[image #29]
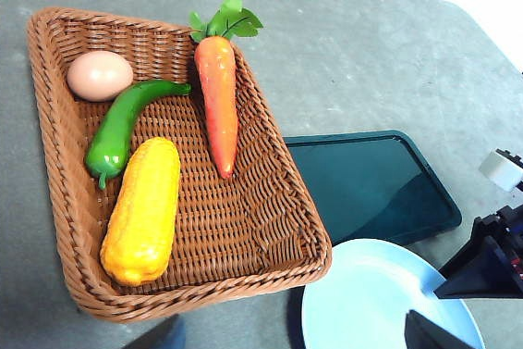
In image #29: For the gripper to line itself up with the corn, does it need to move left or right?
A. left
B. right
A.
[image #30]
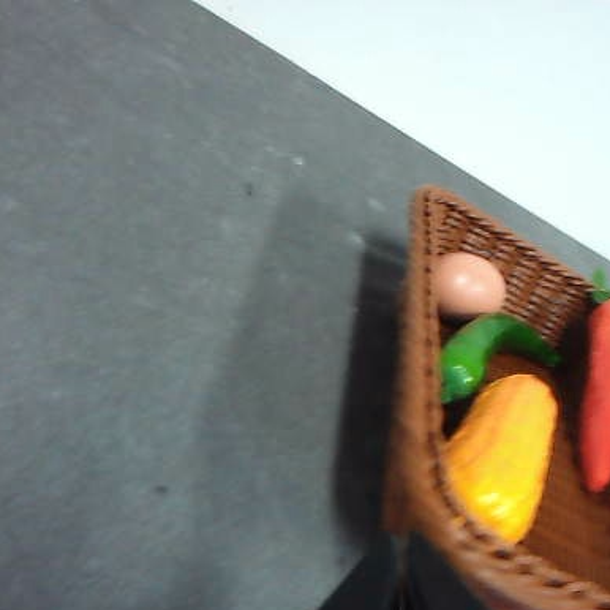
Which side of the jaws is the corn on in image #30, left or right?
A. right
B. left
A.
